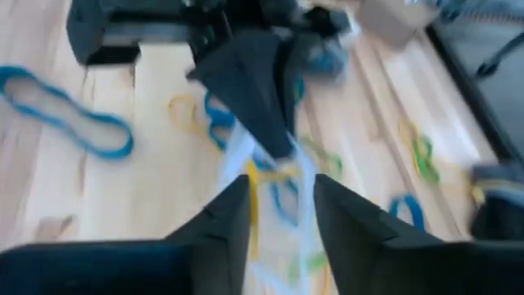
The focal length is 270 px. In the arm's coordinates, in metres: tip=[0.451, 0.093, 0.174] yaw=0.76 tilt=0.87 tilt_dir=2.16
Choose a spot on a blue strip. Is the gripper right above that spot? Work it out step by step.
Blue strip: pixel (124, 150)
Where the gripper would land: (235, 250)
Gap right in the image ~ -0.125 m
Gap up in the image ~ 0.095 m
Image right, in the arm's axes = (cos(yaw), sin(yaw)) = (cos(0.76), sin(0.76)) = (0.725, 0.689)
Image up, in the arm's axes = (-sin(yaw), cos(yaw)) = (-0.689, 0.725)
Move = gap right * image right + gap up * image up = -0.125 * (0.725, 0.689) + 0.095 * (-0.689, 0.725) = (-0.156, -0.017) m
Goal = tip + move = (0.451, 0.093) + (-0.156, -0.017) = (0.295, 0.076) m
Length of the move = sqrt((-0.156)**2 + (-0.017)**2) = 0.157 m
Lined up (within 0.02 m)? 0.157 >= 0.02, so no
